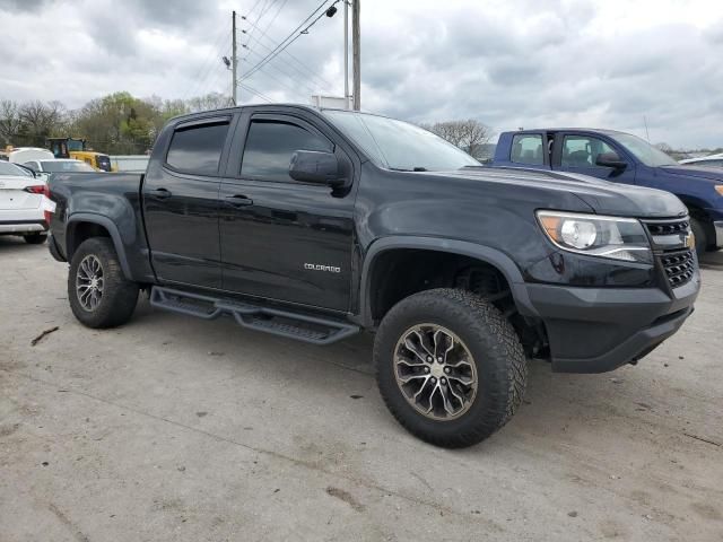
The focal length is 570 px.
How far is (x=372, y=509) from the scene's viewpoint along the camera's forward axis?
97.6 inches

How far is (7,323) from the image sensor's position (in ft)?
17.0

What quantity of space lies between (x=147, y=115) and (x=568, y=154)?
7609 centimetres

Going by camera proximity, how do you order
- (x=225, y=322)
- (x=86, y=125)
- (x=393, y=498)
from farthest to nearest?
1. (x=86, y=125)
2. (x=225, y=322)
3. (x=393, y=498)

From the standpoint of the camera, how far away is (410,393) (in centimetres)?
307

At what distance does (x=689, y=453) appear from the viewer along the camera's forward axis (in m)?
2.99

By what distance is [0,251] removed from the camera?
31.3 feet

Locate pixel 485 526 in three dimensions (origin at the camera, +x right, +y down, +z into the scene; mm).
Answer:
(511, 1057, 2371)

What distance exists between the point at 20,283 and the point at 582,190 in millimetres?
6642

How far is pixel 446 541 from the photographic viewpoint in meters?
2.28

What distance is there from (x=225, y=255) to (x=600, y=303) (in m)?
2.45

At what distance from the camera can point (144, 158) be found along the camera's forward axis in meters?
32.4

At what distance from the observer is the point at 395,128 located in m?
4.12

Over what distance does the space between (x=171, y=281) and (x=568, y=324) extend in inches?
119

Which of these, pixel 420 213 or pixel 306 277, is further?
pixel 306 277

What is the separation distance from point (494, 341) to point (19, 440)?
2.51 meters

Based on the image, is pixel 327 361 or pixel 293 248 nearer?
pixel 293 248

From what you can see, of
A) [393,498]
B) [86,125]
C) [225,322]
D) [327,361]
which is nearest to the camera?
[393,498]

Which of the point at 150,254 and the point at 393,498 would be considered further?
the point at 150,254

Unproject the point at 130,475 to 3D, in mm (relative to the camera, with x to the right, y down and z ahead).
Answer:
(-1087, 965, 2701)

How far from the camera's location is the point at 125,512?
2430 millimetres

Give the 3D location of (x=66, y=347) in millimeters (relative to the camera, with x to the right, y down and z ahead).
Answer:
(-2324, 600, 4516)

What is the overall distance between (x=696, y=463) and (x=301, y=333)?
2.24m
